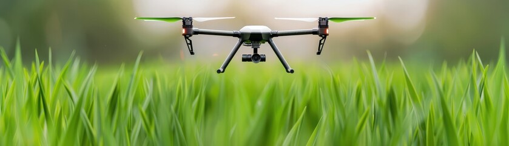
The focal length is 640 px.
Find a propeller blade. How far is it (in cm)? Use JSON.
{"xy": [349, 19], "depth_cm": 255.0}
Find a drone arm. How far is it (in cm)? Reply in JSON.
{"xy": [216, 32], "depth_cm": 244.9}
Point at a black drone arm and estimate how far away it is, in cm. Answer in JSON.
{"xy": [306, 31], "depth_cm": 242.4}
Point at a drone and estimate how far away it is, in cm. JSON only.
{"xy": [253, 35], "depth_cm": 241.8}
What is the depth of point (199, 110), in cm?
212.7
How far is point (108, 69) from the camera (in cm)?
261.3
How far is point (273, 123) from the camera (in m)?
1.98
